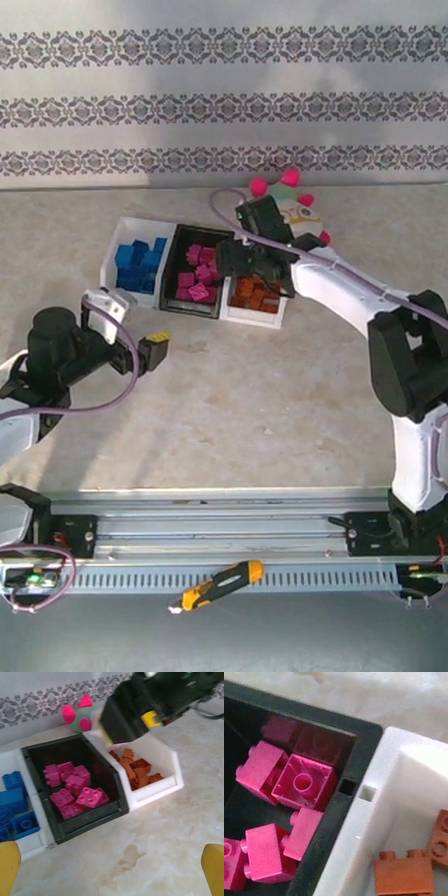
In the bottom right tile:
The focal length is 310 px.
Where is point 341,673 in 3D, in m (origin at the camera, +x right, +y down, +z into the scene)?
(0.005, -0.090, 0.267)

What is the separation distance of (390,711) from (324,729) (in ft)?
0.330

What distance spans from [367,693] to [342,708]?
0.074ft

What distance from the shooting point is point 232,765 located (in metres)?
0.228

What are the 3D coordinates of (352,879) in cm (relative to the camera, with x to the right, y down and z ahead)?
(0.7, 4.2, 13.5)

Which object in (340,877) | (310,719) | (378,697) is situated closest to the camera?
(340,877)

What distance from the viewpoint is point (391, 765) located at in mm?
141

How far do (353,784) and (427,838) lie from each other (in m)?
0.082

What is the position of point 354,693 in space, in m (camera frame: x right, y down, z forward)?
(0.015, -0.071, 0.257)

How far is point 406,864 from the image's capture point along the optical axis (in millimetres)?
167

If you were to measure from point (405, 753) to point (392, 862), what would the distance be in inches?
2.44

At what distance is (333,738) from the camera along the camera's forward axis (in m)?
0.164

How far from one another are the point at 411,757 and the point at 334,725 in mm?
41

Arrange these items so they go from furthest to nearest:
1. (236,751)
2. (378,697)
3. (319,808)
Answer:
(378,697) > (236,751) > (319,808)

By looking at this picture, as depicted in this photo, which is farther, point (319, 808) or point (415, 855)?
point (319, 808)

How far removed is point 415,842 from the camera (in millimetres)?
199

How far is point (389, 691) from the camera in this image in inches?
9.86

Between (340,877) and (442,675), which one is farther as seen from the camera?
(442,675)

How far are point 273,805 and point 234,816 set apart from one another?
1.18 inches

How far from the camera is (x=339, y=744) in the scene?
168 millimetres

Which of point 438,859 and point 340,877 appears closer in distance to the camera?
point 340,877

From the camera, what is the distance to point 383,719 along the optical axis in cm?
24.3

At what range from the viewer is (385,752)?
144 millimetres
